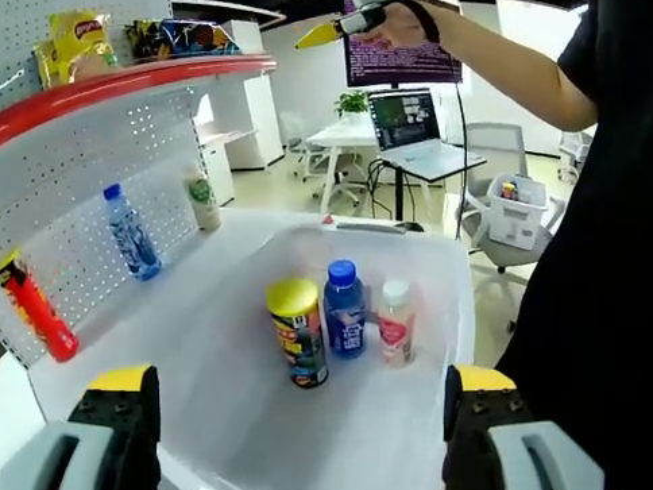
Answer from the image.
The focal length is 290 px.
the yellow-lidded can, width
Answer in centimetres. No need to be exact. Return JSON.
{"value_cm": 6}
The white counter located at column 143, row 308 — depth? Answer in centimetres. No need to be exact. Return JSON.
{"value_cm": 46}
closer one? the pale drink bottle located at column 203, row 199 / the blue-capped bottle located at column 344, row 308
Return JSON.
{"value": "blue-capped bottle"}
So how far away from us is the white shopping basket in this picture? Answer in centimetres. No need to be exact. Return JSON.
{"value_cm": 36}
